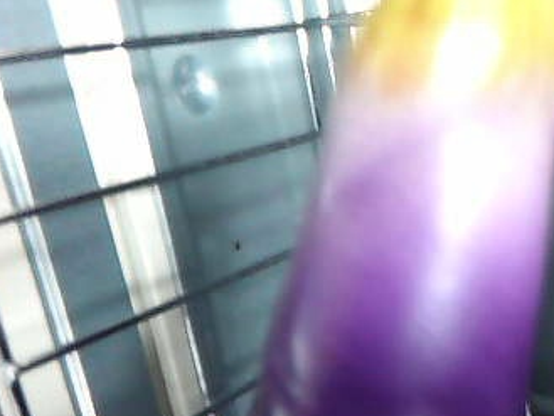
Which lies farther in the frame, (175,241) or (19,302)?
(175,241)

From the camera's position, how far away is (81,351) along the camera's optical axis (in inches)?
8.67

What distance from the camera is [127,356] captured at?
23.0cm

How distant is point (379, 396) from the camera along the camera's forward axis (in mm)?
94

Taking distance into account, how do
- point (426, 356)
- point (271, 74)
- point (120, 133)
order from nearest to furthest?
point (426, 356) < point (120, 133) < point (271, 74)

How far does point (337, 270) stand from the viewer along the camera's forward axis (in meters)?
0.097

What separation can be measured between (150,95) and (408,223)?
0.511 ft

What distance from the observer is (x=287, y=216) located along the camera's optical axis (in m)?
0.278

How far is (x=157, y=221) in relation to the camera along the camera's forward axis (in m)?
0.239

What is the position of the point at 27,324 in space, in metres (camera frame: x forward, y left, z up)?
(0.209, 0.065, -0.031)

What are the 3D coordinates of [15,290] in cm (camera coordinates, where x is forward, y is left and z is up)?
(20.7, 6.7, -2.2)

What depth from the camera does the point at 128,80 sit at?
23.2 cm

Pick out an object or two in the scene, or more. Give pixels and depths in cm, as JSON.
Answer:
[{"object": "eggplant", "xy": [415, 364], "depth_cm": 9.3}]

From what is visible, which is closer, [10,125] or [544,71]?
[544,71]

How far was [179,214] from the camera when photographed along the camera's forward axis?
245mm

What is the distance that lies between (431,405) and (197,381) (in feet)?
0.543

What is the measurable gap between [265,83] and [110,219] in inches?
3.05

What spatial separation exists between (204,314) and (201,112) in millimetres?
65
